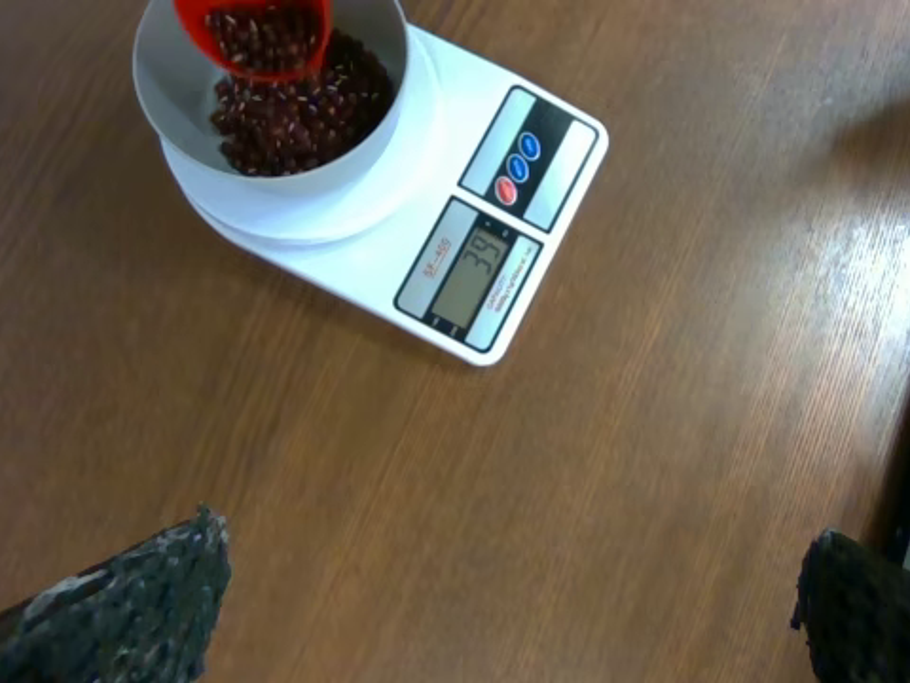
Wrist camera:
Question: Are you pointing at the scale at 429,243 closely enough that the miss is under 1.6 inches?
Answer: no

Question: Say whether the arm needs to shift left or right to align with the red plastic scoop. Tell me briefly.
Answer: That's left.

Question: What two moves in the plane at right angles to the fingers would put the TCP in line with the bowl at 175,74? Reply in plain English.
Answer: Needs 6.4 inches left and 2.3 inches up to point at the bowl at 175,74.

Question: How far forward is the bowl at 175,74, measured from the fingertips along where the gripper points? Tell me briefly.
Answer: Around 9.4 inches forward.

Question: Determine the vertical component, in the gripper camera image, of the red plastic scoop's offset from the gripper's pointing line. Tell me briefly.
Answer: Target offset 2.7 inches up.

Question: How far does the hand have to reach forward to get level with the red plastic scoop? Tell me briefly.
Answer: Roughly 10.0 inches.

